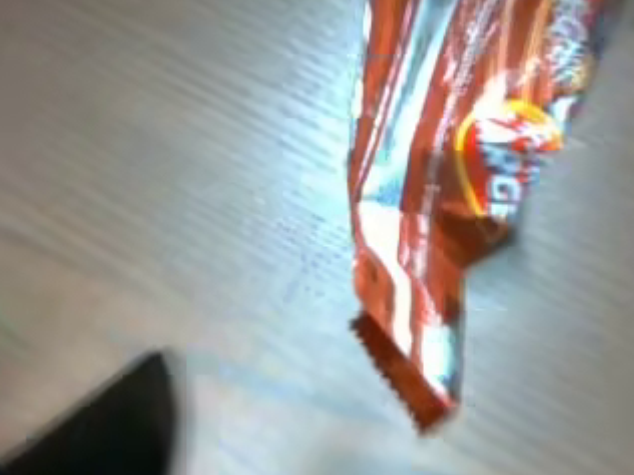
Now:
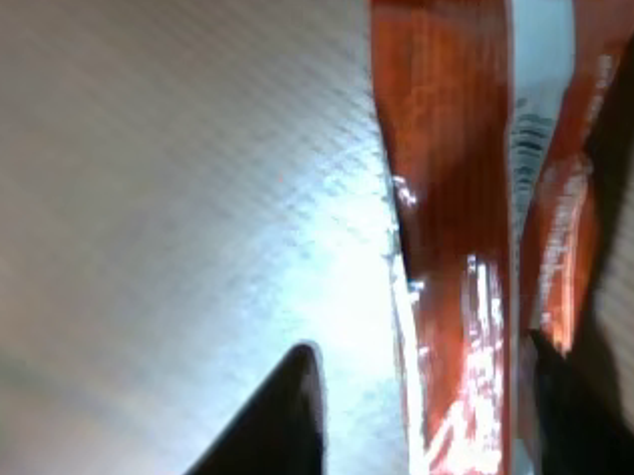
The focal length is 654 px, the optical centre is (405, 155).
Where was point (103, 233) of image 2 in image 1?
out of view
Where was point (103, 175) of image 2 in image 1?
out of view
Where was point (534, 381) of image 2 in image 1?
on the gripper
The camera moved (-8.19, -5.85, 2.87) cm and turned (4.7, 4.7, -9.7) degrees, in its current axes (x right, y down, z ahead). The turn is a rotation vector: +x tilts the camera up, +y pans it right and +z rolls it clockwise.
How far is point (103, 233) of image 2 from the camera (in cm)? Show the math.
Same point in image 1: out of view, so can't triangulate
Depth ≈ 16.9 cm
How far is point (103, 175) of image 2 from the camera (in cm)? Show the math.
Same point in image 1: out of view, so can't triangulate
Depth ≈ 16.1 cm
